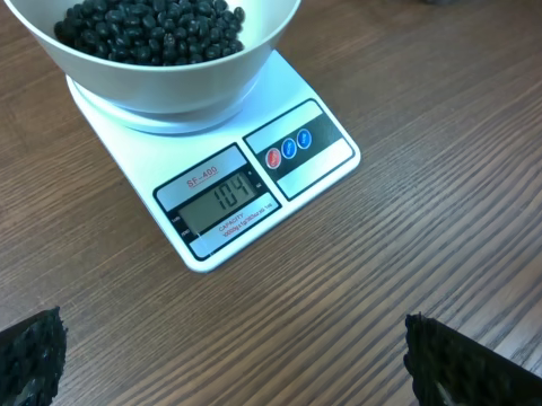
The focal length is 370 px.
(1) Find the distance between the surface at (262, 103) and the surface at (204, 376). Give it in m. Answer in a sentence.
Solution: The segment joining the surface at (262, 103) and the surface at (204, 376) has a length of 0.188 metres.
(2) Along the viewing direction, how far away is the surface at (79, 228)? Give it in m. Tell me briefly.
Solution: The surface at (79, 228) sits 0.234 metres from the camera.
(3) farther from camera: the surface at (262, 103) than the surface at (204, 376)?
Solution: yes
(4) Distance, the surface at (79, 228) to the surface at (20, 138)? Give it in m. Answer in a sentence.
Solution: Between the surface at (79, 228) and the surface at (20, 138), the distance is 0.083 metres.
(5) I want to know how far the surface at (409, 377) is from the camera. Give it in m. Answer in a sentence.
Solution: The distance between the lens and the surface at (409, 377) is 0.242 metres.
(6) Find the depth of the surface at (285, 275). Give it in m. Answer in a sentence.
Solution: Along the camera's viewing axis, the surface at (285, 275) is 0.250 metres out.
